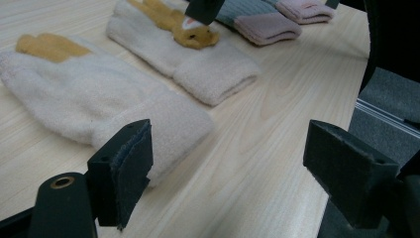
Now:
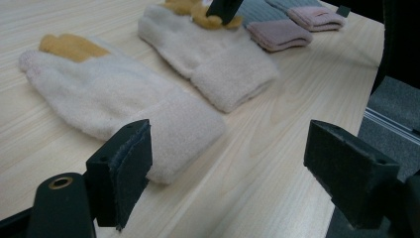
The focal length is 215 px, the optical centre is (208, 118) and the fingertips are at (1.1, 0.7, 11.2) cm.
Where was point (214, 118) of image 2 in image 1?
[201, 116]
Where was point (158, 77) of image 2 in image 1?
[143, 76]
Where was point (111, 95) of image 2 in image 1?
[91, 96]
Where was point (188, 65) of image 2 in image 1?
[170, 64]
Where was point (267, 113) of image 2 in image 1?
[257, 109]
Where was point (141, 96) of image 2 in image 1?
[123, 96]
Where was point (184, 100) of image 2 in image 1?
[170, 99]
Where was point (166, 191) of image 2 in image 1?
[153, 194]
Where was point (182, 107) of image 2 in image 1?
[168, 106]
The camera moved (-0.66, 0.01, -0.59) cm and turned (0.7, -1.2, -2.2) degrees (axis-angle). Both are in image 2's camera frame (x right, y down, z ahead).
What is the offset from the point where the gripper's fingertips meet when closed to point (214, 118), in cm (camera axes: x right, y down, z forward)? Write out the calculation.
Same point in image 1: (201, 116)
Lens distortion: small
Corrected for the turn = (201, 116) rotated by (-0.7, 1.2, 2.2) degrees = (206, 118)
Parallax in x = 206 - 214 = -8 px, too small to triangulate
Depth ≈ 16.8 cm
Right of the camera = (x - centre x) * depth / focal length = (214 - 208) * 16.8 / 215 = 0.5 cm
Down from the camera = (y - centre y) * depth / focal length = (118 - 118) * 16.8 / 215 = 0.0 cm
From the fingertips = (right, down, depth) - fingertips = (0.5, 0.0, 16.8) - (1.1, 0.7, 11.2) = (-0.6, -0.7, 5.6) cm
Would the fingertips close on that exact spot? no
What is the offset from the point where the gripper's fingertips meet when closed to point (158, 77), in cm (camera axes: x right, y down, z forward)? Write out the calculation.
Same point in image 1: (143, 76)
Lens distortion: small
Corrected for the turn = (143, 76) rotated by (-0.7, 1.2, 2.2) degrees = (150, 77)
Parallax in x = 150 - 158 = -8 px, too small to triangulate
Depth ≈ 19.4 cm
Right of the camera = (x - centre x) * depth / focal length = (158 - 208) * 19.4 / 215 = -4.5 cm
Down from the camera = (y - centre y) * depth / focal length = (77 - 118) * 19.4 / 215 = -3.7 cm
From the fingertips = (right, down, depth) - fingertips = (-4.5, -3.7, 19.4) - (1.1, 0.7, 11.2) = (-5.6, -4.4, 8.2) cm
Would the fingertips close on that exact spot? no
